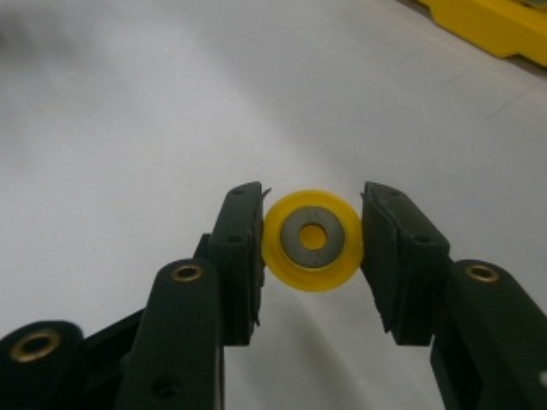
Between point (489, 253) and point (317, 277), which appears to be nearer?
point (317, 277)

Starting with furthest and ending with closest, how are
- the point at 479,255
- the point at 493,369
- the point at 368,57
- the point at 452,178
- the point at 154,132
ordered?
the point at 368,57 → the point at 154,132 → the point at 452,178 → the point at 479,255 → the point at 493,369

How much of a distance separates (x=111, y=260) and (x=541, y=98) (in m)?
0.229

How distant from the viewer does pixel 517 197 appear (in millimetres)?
161

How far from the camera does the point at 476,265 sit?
0.072m

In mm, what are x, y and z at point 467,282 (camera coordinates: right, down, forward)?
(35, 14, 67)

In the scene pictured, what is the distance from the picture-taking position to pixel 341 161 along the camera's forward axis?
0.577 feet

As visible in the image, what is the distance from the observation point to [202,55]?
227mm

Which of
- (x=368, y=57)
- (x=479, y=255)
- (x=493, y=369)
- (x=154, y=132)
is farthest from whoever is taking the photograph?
(x=368, y=57)

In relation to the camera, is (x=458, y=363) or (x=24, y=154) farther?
(x=24, y=154)

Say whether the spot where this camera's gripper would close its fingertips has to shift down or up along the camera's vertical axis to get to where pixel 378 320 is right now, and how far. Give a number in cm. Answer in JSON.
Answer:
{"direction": "down", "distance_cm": 3.3}

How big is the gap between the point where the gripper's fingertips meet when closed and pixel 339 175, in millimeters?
66

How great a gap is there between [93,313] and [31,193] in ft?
0.230

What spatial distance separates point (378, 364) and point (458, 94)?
153mm

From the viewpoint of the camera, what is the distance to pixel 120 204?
0.164 metres

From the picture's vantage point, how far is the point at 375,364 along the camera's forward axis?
12.4 cm

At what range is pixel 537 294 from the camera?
0.445 ft

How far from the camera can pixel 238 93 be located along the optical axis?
0.675 feet

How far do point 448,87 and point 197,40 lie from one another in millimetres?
155

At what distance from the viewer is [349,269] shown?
0.089m

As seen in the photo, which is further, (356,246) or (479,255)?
(479,255)

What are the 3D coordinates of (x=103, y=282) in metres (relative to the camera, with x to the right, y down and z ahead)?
(-0.065, 0.030, 0.143)

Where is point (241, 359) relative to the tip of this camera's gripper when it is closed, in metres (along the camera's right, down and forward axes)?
(-0.022, 0.044, 0.014)

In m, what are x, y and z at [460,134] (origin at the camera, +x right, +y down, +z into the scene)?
(0.094, -0.036, 0.184)

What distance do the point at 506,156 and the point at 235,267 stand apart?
0.524 feet

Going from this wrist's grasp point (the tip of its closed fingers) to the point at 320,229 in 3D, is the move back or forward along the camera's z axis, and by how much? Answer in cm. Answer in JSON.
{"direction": "back", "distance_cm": 2.2}

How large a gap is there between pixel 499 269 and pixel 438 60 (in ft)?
0.607
